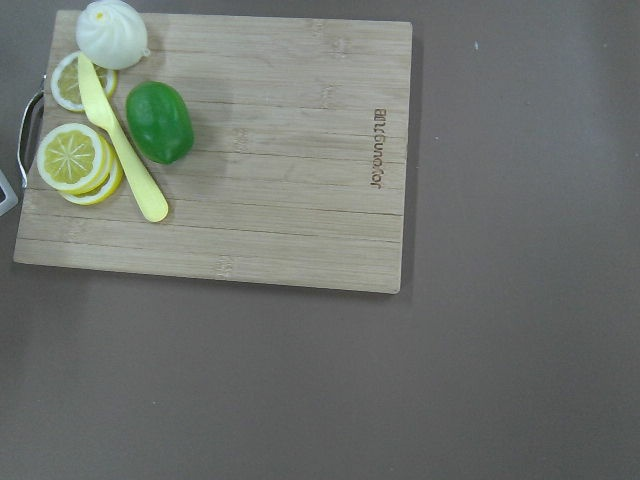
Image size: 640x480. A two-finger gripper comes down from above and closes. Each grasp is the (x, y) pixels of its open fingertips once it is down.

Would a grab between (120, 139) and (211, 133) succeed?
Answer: Yes

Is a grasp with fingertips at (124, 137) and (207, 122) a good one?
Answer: Yes

